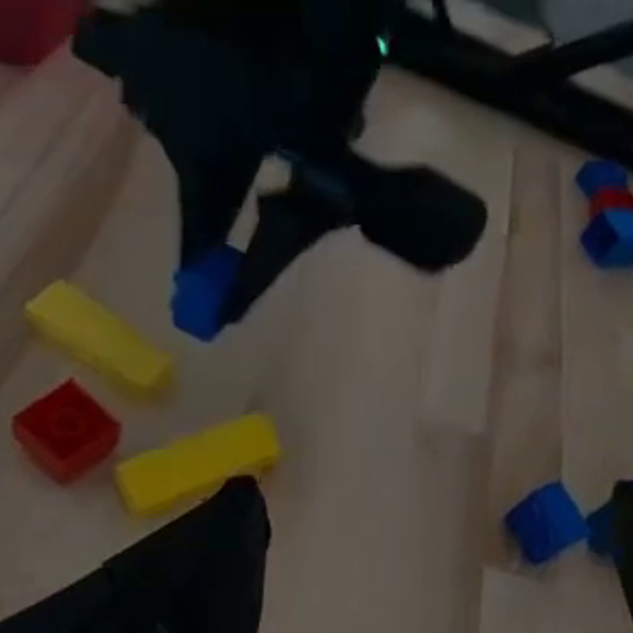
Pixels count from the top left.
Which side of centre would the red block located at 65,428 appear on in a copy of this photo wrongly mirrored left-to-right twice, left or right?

left

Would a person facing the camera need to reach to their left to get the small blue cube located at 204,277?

no

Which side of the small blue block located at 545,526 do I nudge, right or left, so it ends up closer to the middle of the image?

right

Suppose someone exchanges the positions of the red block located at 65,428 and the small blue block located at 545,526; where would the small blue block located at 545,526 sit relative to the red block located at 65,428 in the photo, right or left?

left

